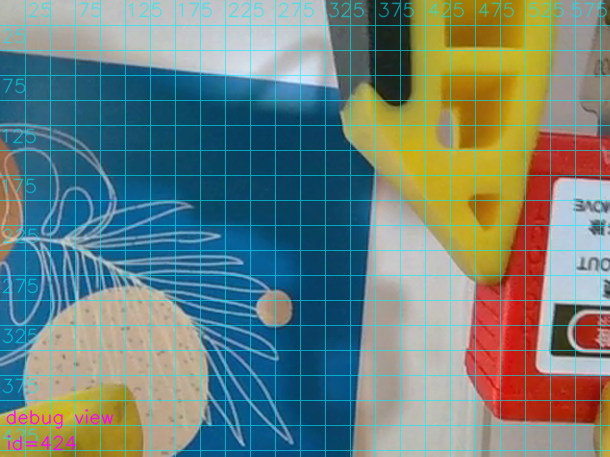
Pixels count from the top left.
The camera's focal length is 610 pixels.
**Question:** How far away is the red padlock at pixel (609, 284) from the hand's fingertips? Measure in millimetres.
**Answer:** 42mm

